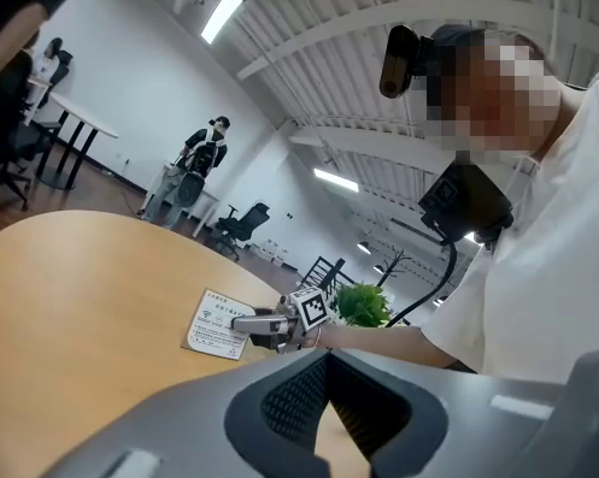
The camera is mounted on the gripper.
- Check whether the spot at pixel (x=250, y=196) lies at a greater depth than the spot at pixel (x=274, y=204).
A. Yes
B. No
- B
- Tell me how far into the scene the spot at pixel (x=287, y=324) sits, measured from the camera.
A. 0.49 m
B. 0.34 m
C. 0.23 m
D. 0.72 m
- B
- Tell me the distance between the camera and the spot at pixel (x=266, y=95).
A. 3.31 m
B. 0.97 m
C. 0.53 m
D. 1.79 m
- A
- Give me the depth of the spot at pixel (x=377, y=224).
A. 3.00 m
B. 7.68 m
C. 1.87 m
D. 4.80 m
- D
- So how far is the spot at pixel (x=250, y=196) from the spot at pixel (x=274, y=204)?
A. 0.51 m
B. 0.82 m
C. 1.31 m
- B
